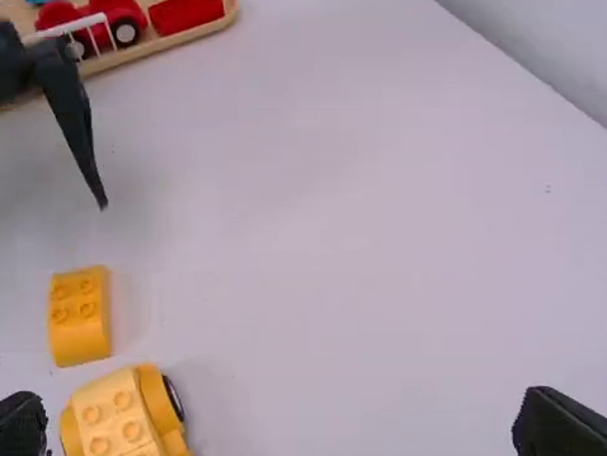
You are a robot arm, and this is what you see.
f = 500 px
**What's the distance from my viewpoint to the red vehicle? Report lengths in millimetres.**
452 mm

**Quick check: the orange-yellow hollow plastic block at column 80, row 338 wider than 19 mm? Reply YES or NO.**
YES

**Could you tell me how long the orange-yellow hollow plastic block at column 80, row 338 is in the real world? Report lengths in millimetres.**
56 mm

